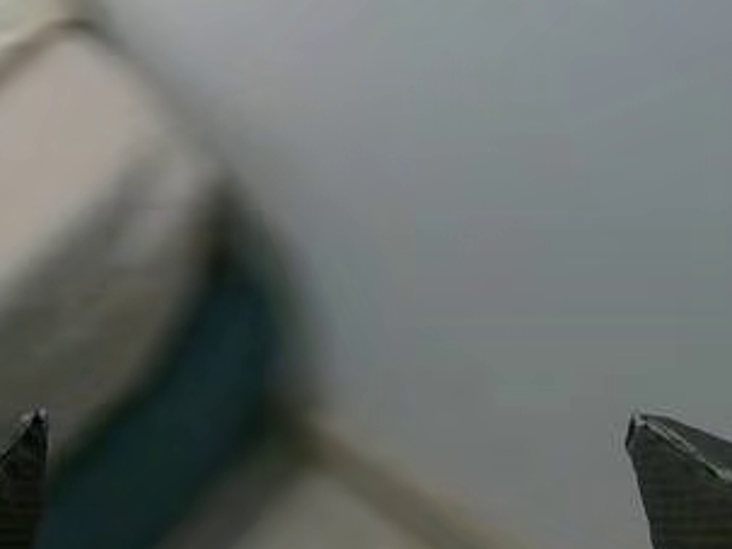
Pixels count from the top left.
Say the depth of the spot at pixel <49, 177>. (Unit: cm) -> Looks like 56.2 cm.
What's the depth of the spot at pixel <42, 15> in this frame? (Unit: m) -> About 0.632 m from the camera.
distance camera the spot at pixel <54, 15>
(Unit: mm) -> Close to 639 mm.
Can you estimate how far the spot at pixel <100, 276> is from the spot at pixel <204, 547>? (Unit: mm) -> ~339 mm
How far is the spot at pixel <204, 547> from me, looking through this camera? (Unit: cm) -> It's roughly 81.7 cm from the lens.
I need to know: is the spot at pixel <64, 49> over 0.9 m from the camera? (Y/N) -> N
